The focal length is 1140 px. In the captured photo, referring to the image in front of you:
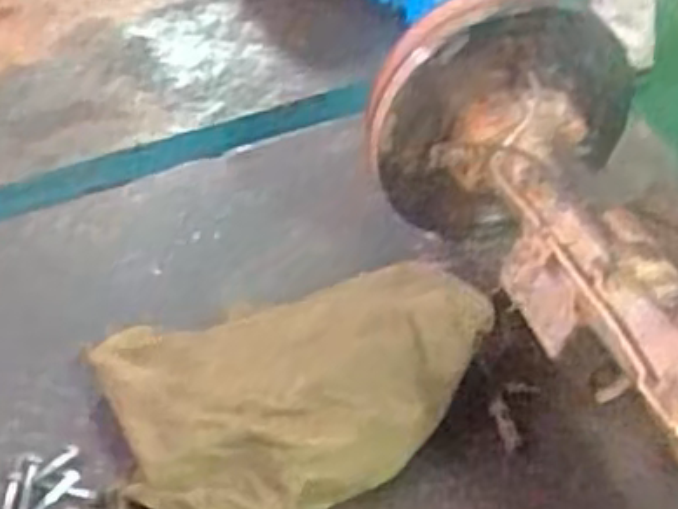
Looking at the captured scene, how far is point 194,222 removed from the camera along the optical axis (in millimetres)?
1055

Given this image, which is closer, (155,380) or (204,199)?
(155,380)

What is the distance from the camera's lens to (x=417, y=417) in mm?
827

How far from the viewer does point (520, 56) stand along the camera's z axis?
0.883 meters

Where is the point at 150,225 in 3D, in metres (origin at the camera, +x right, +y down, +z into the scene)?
(-0.176, -0.027, 1.057)

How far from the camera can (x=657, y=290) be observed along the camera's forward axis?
76.3 cm

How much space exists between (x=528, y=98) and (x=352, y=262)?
222mm

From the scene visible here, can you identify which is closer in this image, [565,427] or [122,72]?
[565,427]

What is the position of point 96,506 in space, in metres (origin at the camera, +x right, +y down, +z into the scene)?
(-0.178, 0.185, 0.822)

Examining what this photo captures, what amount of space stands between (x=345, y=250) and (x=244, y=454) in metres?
0.270

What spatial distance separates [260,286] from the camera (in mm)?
1030

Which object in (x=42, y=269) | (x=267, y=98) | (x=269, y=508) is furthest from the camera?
(x=267, y=98)

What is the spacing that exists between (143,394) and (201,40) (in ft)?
1.732

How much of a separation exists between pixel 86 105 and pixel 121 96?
3.7cm

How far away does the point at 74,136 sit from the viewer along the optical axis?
113.0 cm

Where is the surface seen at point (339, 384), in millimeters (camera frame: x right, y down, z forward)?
(0, 94, 828)

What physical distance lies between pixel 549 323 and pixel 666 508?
0.153 meters

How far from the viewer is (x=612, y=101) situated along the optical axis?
92.2 cm

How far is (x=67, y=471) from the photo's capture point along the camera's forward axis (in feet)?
2.743

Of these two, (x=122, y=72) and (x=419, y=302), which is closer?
(x=419, y=302)

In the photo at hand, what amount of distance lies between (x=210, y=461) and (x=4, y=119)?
1.749 feet

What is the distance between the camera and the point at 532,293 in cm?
85.7

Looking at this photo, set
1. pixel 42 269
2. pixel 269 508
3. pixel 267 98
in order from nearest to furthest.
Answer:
pixel 269 508
pixel 42 269
pixel 267 98
